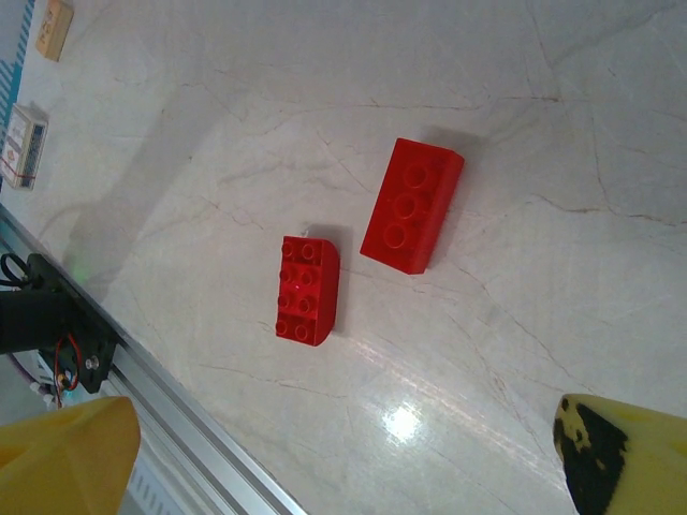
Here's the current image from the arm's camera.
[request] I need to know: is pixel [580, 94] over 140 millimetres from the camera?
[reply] yes
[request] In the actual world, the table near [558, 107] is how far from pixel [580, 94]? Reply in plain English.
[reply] I get 10 millimetres.
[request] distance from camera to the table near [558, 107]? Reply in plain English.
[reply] Depth: 195 millimetres.
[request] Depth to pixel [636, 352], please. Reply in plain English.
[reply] About 178 millimetres.
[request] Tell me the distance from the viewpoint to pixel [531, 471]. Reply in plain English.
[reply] It's about 200 millimetres away.
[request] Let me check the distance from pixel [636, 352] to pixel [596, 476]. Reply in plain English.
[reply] ~125 millimetres
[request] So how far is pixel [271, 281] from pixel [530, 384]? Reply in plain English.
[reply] Somewhere around 173 millimetres.
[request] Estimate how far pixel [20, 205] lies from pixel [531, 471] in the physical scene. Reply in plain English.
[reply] That's roughly 621 millimetres.
